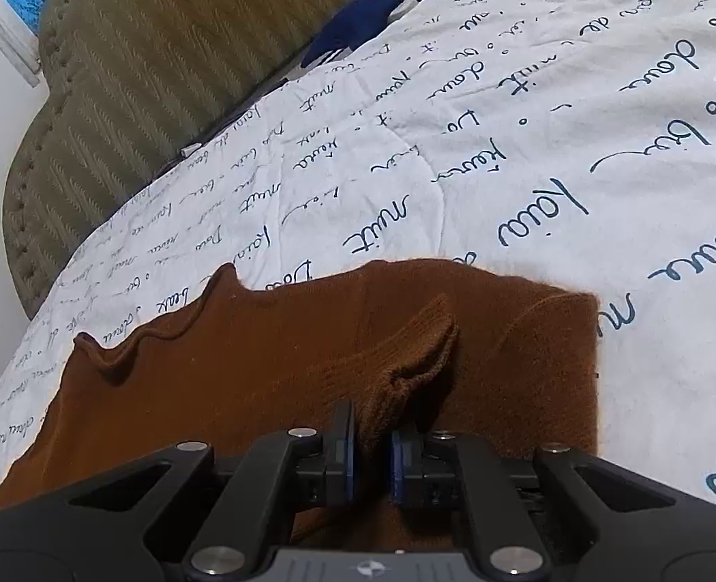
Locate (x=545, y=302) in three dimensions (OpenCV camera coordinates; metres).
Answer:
(0.048, 0.003, 0.124)

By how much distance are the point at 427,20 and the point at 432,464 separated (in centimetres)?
51.7

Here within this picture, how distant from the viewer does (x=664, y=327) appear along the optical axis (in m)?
0.128

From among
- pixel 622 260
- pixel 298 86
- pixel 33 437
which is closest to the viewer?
pixel 622 260

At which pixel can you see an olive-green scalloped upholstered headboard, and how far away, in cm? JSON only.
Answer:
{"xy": [211, 7], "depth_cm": 110.3}

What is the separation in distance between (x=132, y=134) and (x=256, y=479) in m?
1.165

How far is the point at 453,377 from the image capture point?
0.461 ft

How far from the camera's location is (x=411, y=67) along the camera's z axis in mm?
412

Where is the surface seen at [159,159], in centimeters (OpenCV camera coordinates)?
(-46.6, -30.9, 110.2)

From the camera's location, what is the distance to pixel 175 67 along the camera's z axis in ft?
3.560

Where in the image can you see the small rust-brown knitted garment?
(305, 354)

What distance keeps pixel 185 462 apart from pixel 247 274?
0.251 meters

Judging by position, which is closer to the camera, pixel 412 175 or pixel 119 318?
pixel 412 175

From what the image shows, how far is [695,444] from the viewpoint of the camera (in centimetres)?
10.2

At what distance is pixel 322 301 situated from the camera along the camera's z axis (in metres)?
0.240

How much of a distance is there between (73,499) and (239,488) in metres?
0.028

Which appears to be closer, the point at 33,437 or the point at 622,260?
the point at 622,260

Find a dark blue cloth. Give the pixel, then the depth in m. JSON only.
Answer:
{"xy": [367, 16], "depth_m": 0.904}

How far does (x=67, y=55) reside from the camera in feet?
3.049

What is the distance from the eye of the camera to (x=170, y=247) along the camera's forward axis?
18.84 inches
